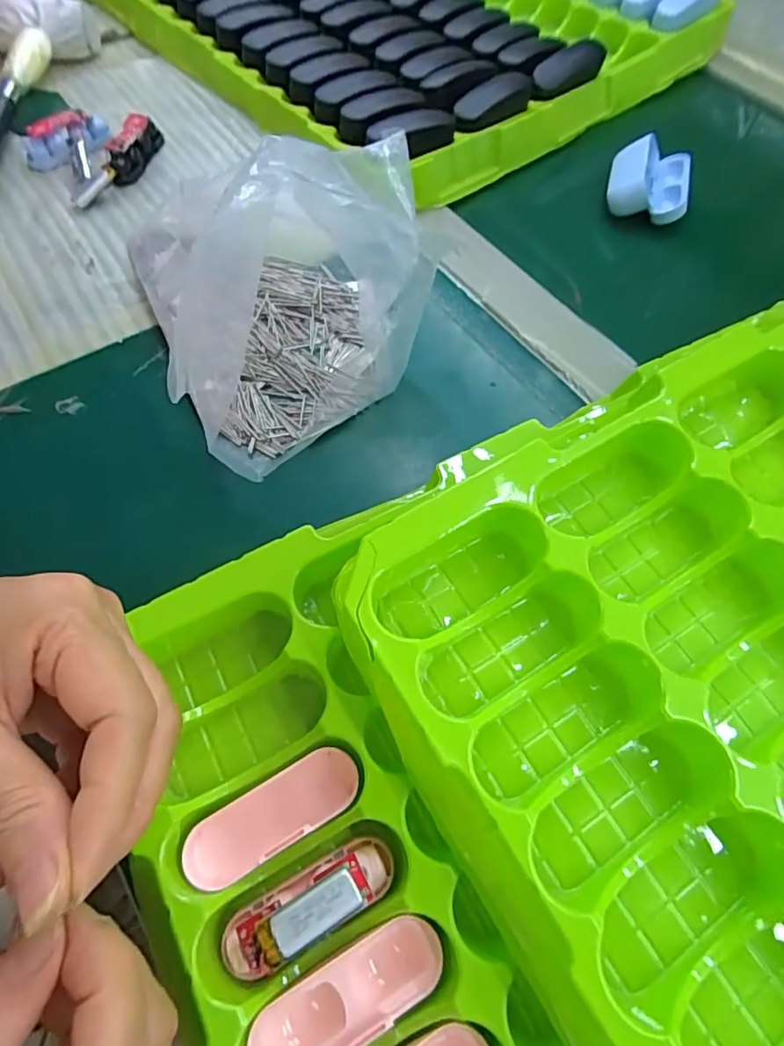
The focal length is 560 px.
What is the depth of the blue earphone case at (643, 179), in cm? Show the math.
Endpoints: (653, 133), (653, 224)
Physical size ≈ 6.3 cm
Size in pixels = 224 - 133 = 91 px
Depth = focal length * physical size / size in pixels = 560 * 6.3 / 91 = 38.8 cm
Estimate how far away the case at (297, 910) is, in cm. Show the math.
Endpoints: (224, 965), (389, 849)
Physical size ≈ 6.7 cm
Size in pixels = sqrt((389 - 224)^2 + (965 - 849)^2) = 202 px
Depth = focal length * physical size / size in pixels = 560 * 6.7 / 202 = 18.6 cm
